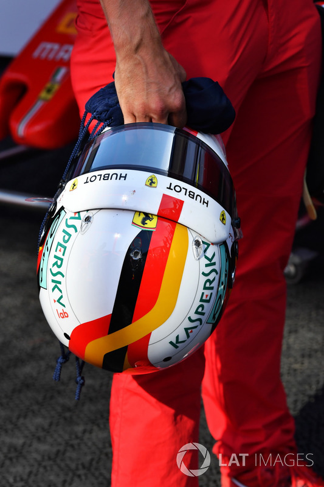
Seen from the camera, the black helmet trim lies at a depth of 1031mm.
